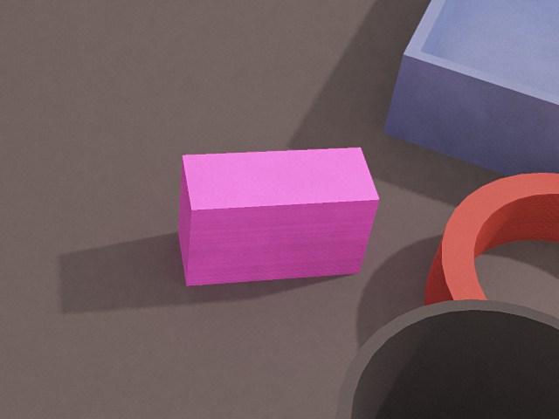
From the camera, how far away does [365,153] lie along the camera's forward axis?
358 millimetres

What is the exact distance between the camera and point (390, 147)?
362 mm

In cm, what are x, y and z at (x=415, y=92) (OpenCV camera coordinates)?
(5.2, -4.5, 34.9)

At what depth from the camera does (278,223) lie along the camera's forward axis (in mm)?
288

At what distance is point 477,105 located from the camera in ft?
1.124

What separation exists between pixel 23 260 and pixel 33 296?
0.051 ft

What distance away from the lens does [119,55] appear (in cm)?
38.3

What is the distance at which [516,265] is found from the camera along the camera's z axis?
32.6cm

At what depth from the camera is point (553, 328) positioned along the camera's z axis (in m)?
0.204

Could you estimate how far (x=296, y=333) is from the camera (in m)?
0.294

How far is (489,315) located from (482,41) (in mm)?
237

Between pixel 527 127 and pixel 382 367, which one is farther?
pixel 527 127

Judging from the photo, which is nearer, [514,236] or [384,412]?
[384,412]

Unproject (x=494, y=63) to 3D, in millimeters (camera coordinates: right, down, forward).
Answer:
(95, -65, 405)

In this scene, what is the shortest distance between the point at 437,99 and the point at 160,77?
11.3cm

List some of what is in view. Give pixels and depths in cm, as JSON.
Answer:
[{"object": "block", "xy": [274, 215], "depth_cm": 28.5}]

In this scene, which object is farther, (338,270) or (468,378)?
(338,270)

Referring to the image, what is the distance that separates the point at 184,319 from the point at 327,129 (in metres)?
0.111
